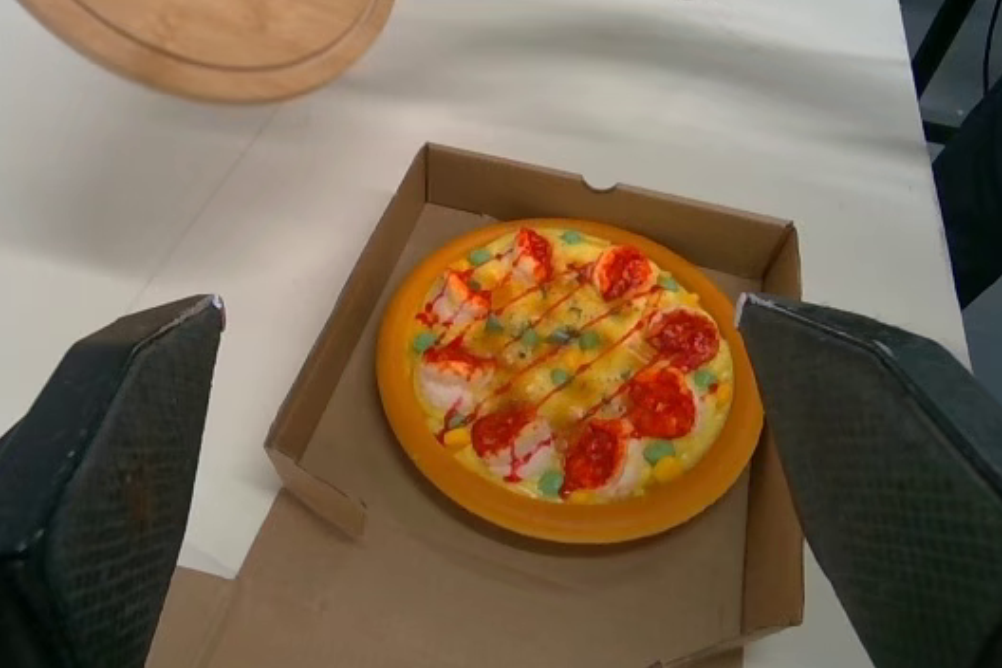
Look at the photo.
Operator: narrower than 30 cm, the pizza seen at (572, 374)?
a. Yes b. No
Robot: a
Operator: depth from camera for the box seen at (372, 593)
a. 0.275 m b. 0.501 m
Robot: a
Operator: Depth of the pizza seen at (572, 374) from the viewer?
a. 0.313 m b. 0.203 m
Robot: a
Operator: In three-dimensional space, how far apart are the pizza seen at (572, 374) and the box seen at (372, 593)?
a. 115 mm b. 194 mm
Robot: a
